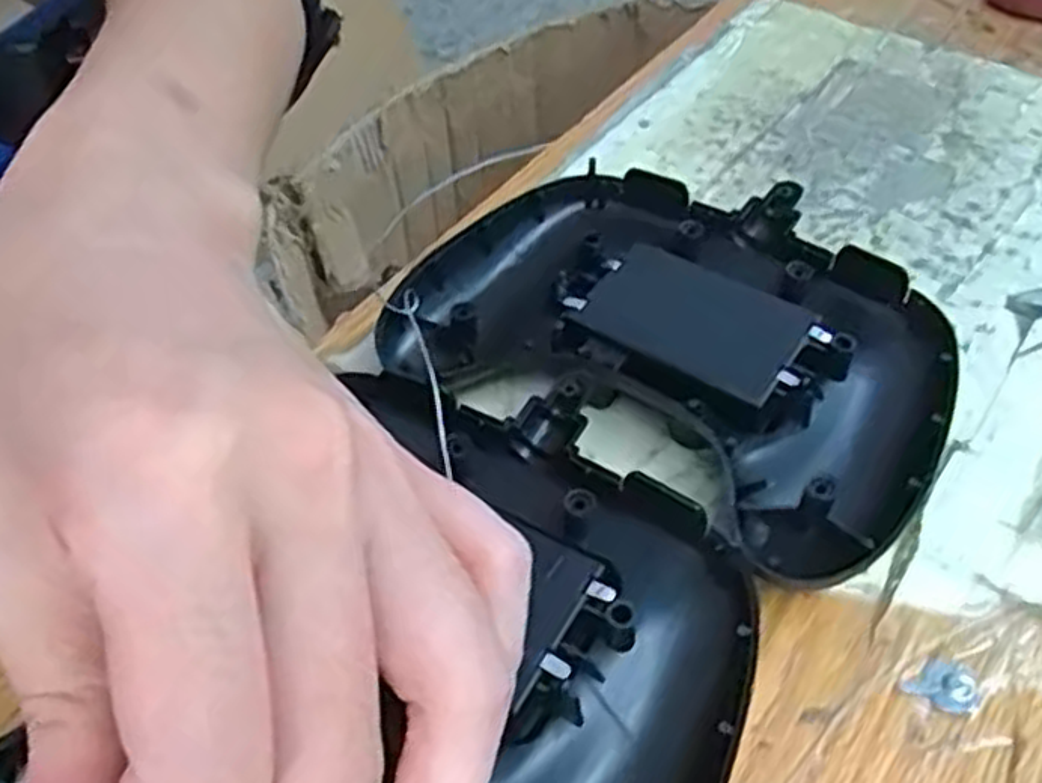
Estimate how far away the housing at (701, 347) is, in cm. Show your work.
Edges: (423, 257), (911, 517)
True span ≈ 13.2 cm
Apparent span = √((911 − 423)² + (517 − 257)²) = 553 px
Focal length ≈ 980 px
Depth = focal length × true span ÷ apparent span = 980 × 13.2 ÷ 553 = 23.4 cm
